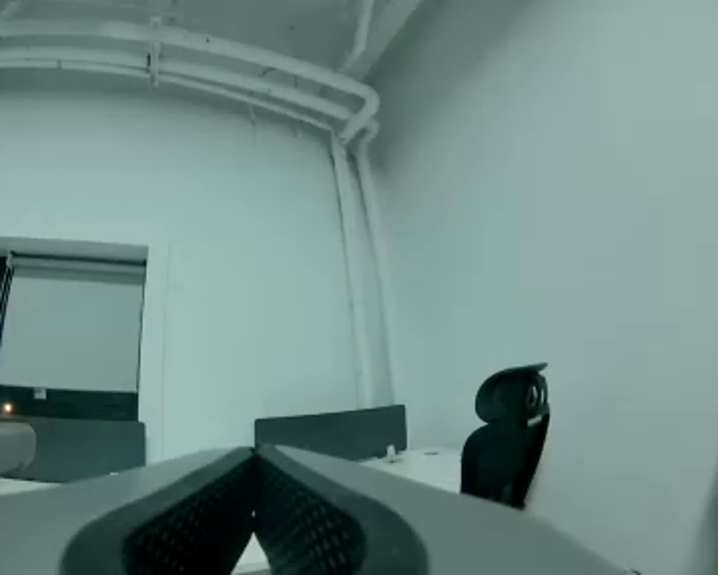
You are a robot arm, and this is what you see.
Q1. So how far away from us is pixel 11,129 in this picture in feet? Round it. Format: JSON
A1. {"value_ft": 3}

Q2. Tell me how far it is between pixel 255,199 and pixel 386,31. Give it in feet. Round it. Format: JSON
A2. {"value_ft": 5}

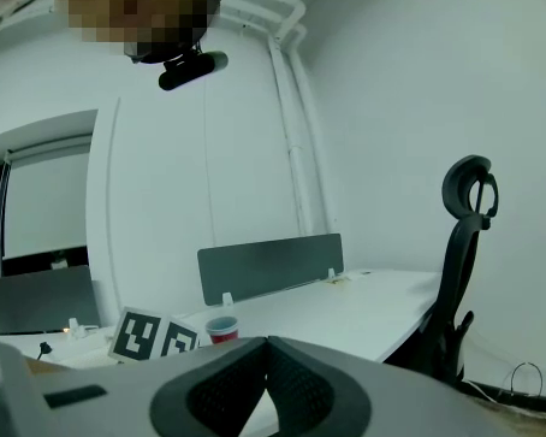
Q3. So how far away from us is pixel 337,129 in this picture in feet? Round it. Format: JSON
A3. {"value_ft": 4}

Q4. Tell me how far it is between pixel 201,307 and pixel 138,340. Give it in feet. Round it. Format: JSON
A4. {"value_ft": 2}

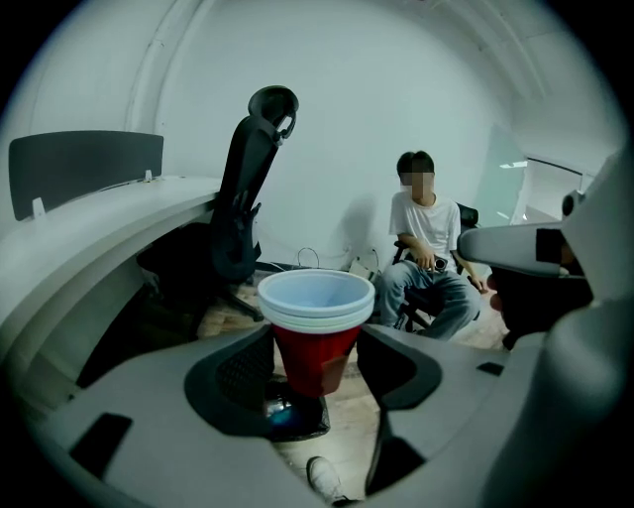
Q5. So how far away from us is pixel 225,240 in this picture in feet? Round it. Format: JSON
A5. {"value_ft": 2}

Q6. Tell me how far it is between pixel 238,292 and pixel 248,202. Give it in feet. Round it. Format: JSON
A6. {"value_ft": 2}

